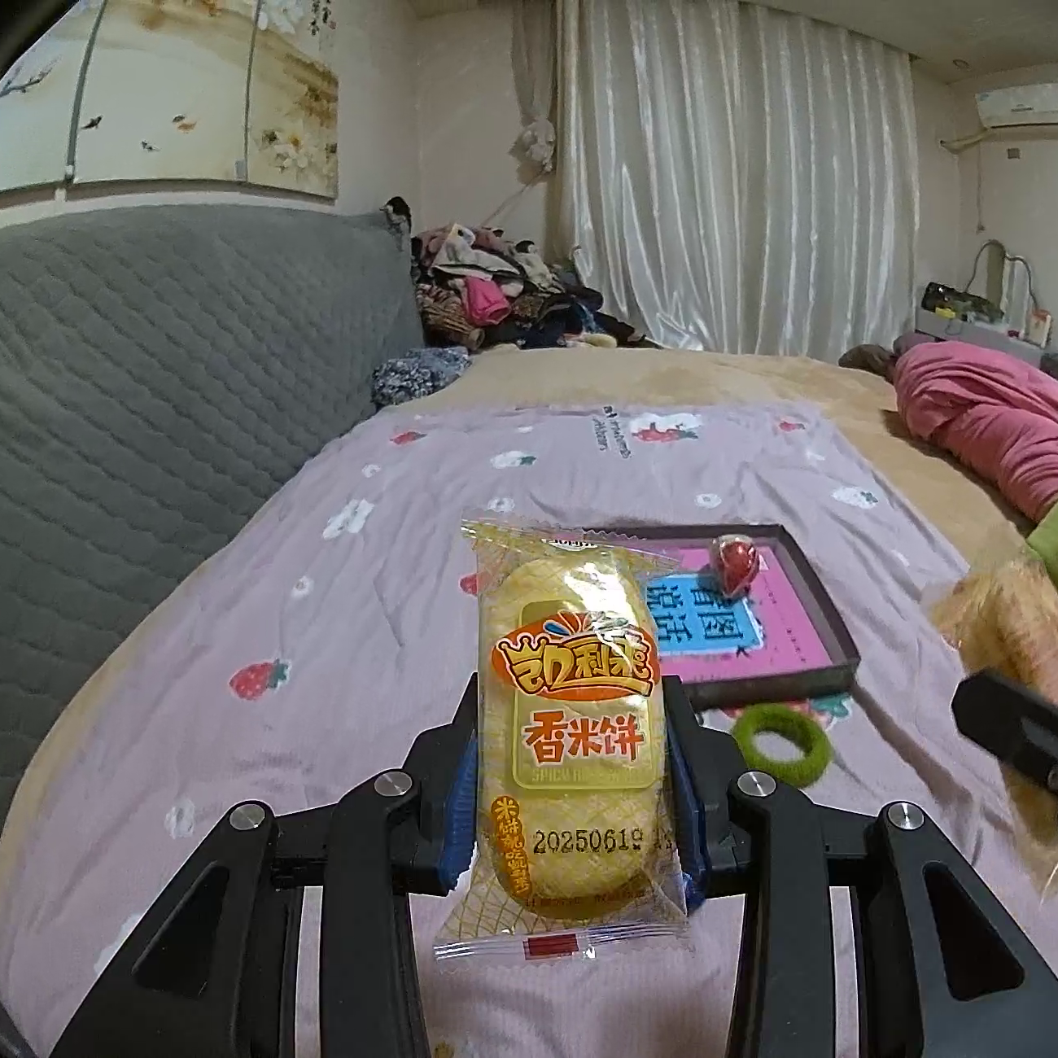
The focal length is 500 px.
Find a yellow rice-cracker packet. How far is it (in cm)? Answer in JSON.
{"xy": [569, 619], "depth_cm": 11.1}
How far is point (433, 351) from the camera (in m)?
1.46
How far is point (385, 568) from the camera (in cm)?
54.9
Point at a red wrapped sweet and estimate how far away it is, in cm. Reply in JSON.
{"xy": [736, 564], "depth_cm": 48.3}
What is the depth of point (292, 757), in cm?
32.8
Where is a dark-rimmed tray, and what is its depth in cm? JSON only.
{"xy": [829, 644], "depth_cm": 42.7}
